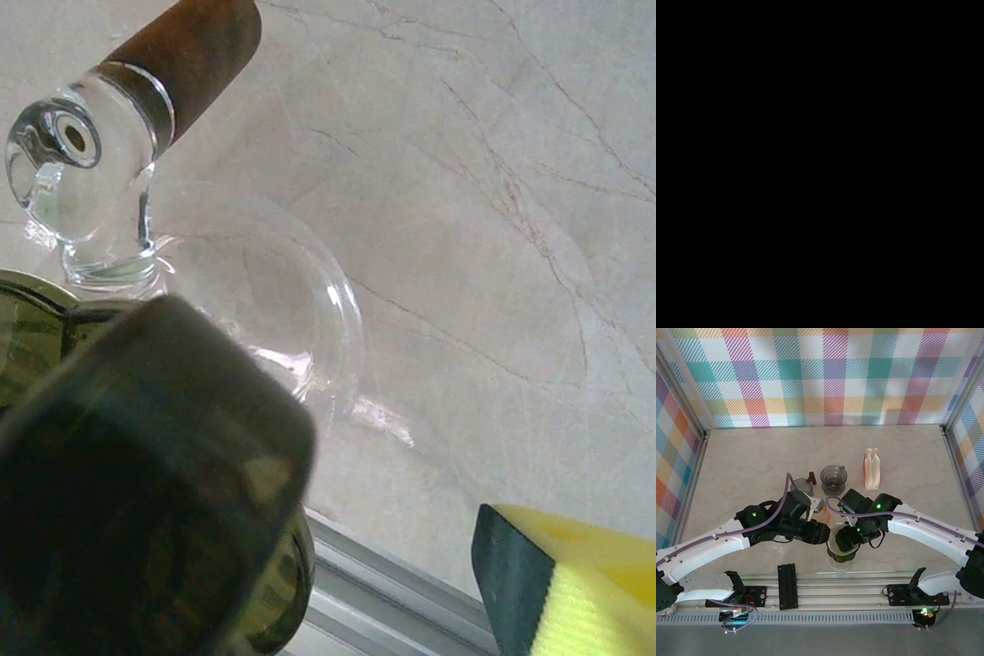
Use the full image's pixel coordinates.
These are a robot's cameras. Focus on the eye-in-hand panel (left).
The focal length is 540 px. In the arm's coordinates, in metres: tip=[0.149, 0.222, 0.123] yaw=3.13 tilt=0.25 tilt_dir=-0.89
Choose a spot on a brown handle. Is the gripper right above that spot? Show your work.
Brown handle: at (185, 48)
Going straight down, the gripper lands at: (315, 343)
Error right in the image ≈ -0.022 m
Error up in the image ≈ 0.086 m
Image right, in the arm's axes = (cos(yaw), sin(yaw)) = (cos(3.13), sin(3.13)) = (-1.000, 0.012)
Image up, in the arm's axes = (-sin(yaw), cos(yaw)) = (-0.012, -1.000)
Move = error right × image right + error up × image up = -0.022 × (-1.000, 0.012) + 0.086 × (-0.012, -1.000) = (0.021, -0.086) m
Target = tip + move = (0.149, 0.222) + (0.021, -0.086) = (0.170, 0.136) m
Length of the move = √(0.021² + (-0.086)²) = 0.089 m
Lined up (within 0.02 m)? 0.089 ≥ 0.02, so no
